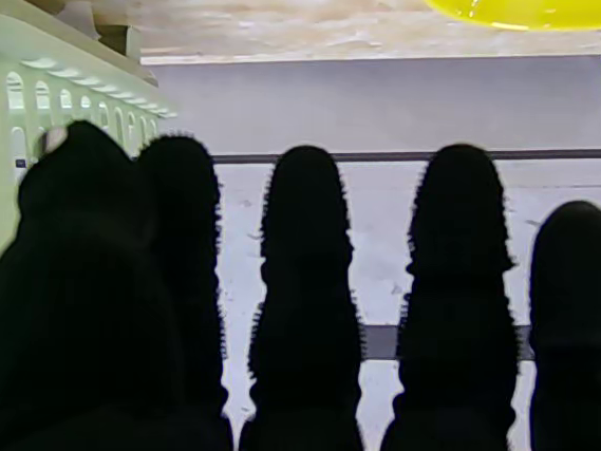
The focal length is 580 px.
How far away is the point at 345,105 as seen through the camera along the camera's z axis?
567mm

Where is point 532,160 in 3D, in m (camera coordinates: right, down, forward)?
(0.226, -0.064, 0.547)

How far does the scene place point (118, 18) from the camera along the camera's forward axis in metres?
0.422

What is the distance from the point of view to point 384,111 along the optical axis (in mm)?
562

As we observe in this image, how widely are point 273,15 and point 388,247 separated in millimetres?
262

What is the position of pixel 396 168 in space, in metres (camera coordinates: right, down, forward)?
(0.095, -0.056, 0.564)

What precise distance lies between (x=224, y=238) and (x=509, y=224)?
0.284 metres

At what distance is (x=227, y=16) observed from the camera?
16.11 inches

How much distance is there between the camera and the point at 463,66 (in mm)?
550

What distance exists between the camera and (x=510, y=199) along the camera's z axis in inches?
21.69

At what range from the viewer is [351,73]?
0.565 meters

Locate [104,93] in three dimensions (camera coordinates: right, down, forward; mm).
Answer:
(-117, -79, 354)

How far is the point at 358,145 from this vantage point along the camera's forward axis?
22.32 inches

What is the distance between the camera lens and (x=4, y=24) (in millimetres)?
248
